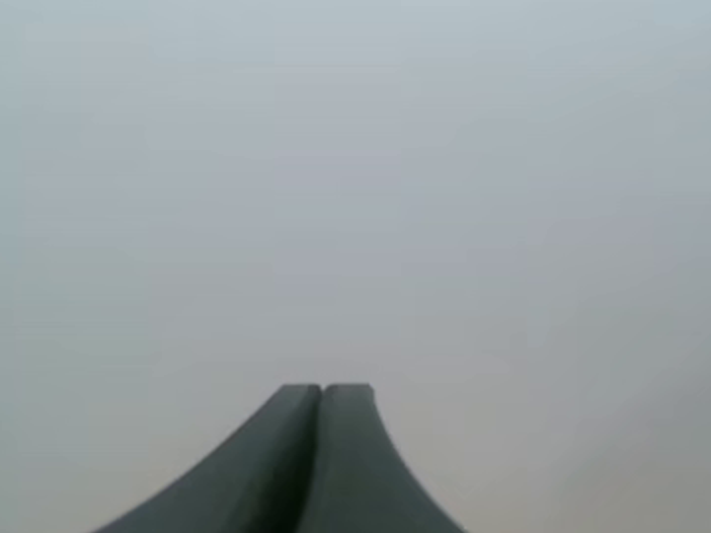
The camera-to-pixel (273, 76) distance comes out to 19.3 inches.
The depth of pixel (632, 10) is 17.9 inches.
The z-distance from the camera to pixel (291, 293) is 20.3 inches.
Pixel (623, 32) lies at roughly 18.0 inches from the camera.
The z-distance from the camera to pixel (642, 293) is 19.1 inches.
